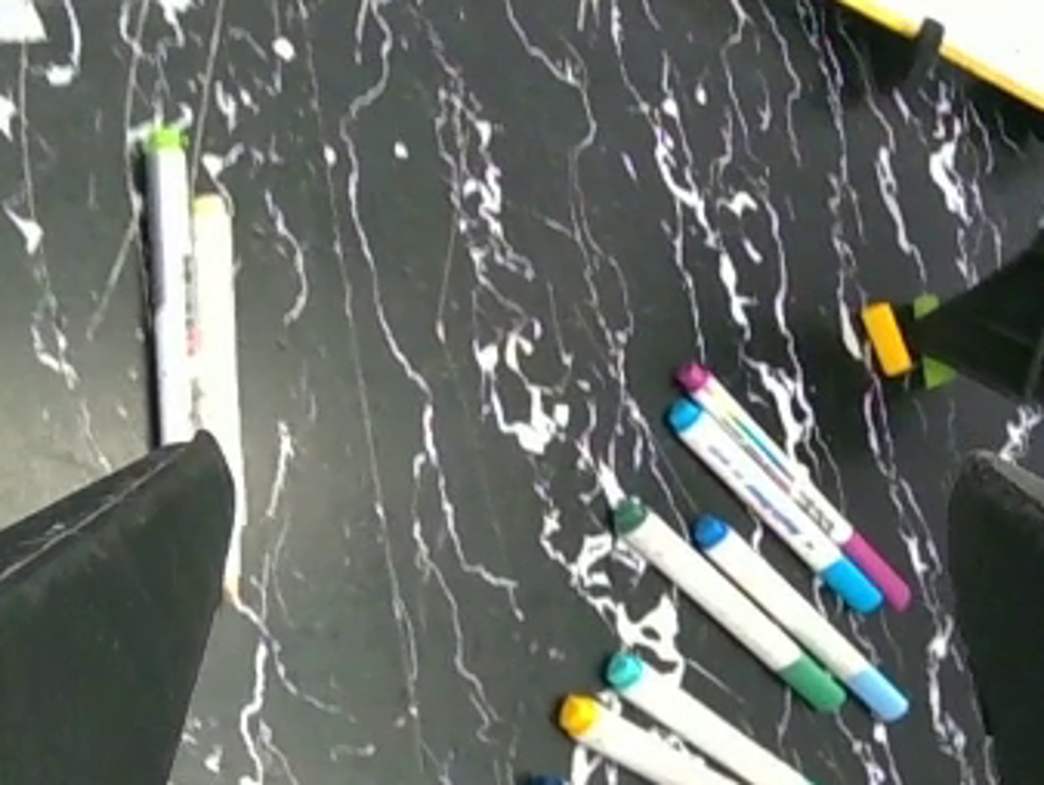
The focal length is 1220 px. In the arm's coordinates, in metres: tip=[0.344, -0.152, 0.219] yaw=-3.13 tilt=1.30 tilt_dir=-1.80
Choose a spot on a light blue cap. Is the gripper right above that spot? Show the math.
Light blue cap: at (881, 700)
Spot straight below the gripper: (45, 610)
Gap right in the image: about 0.313 m
Gap up in the image: about -0.012 m
Image right, in the arm's axes = (cos(yaw), sin(yaw)) = (cos(-3.13), sin(-3.13)) = (-1.000, -0.012)
Image up, in the arm's axes = (-sin(yaw), cos(yaw)) = (0.012, -1.000)
Move = gap right * image right + gap up * image up = 0.313 * (-1.000, -0.012) + (-0.012) * (0.012, -1.000) = (-0.313, 0.008) m
Goal = tip + move = (0.344, -0.152) + (-0.313, 0.008) = (0.031, -0.144) m
Distance to move = sqrt((-0.313)^2 + 0.008^2) = 0.313 m
Lined up (within 0.02 m)? 0.313 >= 0.02, so no
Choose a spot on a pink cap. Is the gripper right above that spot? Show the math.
Pink cap: at (854, 548)
Spot straight below the gripper: (45, 610)
Gap right in the image: about 0.299 m
Gap up in the image: about 0.047 m
Image right, in the arm's axes = (cos(yaw), sin(yaw)) = (cos(-3.13), sin(-3.13)) = (-1.000, -0.012)
Image up, in the arm's axes = (-sin(yaw), cos(yaw)) = (0.012, -1.000)
Move = gap right * image right + gap up * image up = 0.299 * (-1.000, -0.012) + 0.047 * (0.012, -1.000) = (-0.298, -0.051) m
Goal = tip + move = (0.344, -0.152) + (-0.298, -0.051) = (0.046, -0.203) m
Distance to move = sqrt((-0.298)^2 + (-0.051)^2) = 0.302 m
Lined up (within 0.02 m)? 0.302 >= 0.02, so no
